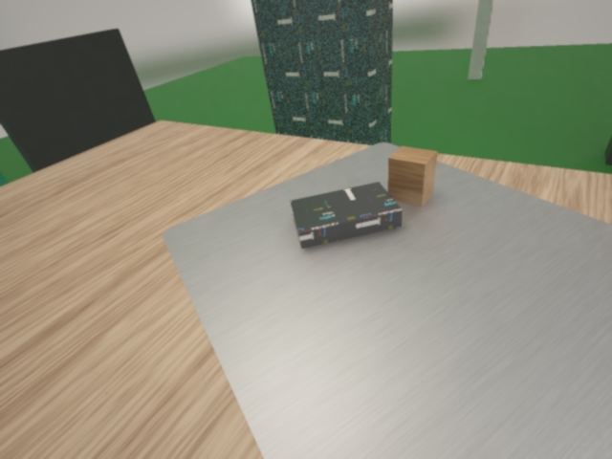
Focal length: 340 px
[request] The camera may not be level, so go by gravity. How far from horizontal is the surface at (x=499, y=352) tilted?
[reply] roughly 0 deg
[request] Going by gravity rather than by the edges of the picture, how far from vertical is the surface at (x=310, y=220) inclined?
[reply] roughly 90 deg
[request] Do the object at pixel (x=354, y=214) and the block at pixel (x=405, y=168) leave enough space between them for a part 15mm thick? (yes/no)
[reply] no
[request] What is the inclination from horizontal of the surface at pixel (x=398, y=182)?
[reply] roughly 90 deg
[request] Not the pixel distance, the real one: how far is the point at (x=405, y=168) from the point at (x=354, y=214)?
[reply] roughly 74mm
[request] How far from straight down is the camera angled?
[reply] roughly 54 deg
